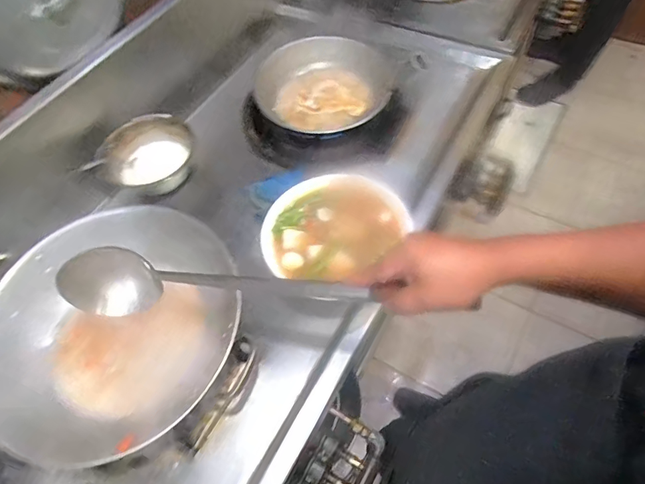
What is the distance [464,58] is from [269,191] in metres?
0.562

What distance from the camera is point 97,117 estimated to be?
861mm

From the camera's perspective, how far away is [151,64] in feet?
2.876

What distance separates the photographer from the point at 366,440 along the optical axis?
638 mm

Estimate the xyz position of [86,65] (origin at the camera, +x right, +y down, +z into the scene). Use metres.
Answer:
(-0.429, -0.321, 0.794)

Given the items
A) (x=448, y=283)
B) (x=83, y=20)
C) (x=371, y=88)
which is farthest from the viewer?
(x=371, y=88)

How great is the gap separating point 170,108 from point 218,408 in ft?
2.051

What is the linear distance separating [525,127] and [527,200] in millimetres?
354

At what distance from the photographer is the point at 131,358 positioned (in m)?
0.644

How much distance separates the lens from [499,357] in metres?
1.315

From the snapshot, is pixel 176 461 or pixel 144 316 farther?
pixel 144 316

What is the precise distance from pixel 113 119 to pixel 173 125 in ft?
0.439

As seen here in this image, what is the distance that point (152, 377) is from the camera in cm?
61.9

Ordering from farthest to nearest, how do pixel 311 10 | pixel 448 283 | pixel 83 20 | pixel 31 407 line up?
1. pixel 311 10
2. pixel 83 20
3. pixel 31 407
4. pixel 448 283

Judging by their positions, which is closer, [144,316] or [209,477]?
[209,477]

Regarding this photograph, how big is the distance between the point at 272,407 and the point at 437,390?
2.850 ft

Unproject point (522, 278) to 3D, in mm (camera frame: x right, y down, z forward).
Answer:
(174, 31, 379)

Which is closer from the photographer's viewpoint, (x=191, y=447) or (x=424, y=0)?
(x=191, y=447)

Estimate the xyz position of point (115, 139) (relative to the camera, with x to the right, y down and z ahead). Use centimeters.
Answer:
(-39.5, -19.6, 83.4)

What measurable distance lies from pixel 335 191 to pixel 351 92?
341mm

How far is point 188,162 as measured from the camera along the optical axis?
2.831 ft

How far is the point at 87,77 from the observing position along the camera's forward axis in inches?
32.42

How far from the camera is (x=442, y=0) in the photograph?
45.74 inches
